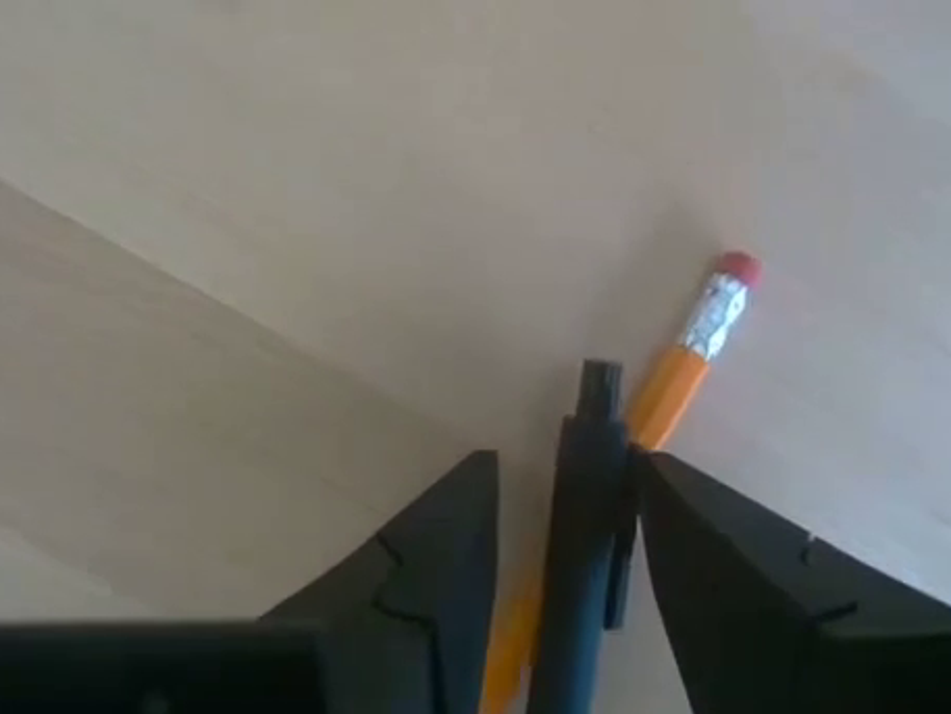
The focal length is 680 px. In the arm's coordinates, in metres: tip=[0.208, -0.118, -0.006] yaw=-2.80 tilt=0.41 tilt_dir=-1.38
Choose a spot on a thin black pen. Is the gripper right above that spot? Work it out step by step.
Thin black pen: at (583, 546)
Where the gripper would land: (580, 484)
Offset right in the image ≈ 0.000 m
Offset up in the image ≈ -0.011 m
Image right, in the arm's axes = (cos(yaw), sin(yaw)) = (cos(-2.80), sin(-2.80)) = (-0.942, -0.335)
Image up, in the arm's axes = (-sin(yaw), cos(yaw)) = (0.335, -0.942)
Move = offset right · image right + offset up · image up = 0.000 · (-0.942, -0.335) + (-0.011) · (0.335, -0.942) = (-0.004, 0.010) m
Goal = tip + move = (0.208, -0.118) + (-0.004, 0.010) = (0.204, -0.108) m
Distance to move = √((-0.004)² + 0.010²) = 0.011 m
Lined up (within 0.02 m)? 0.011 < 0.02, so yes
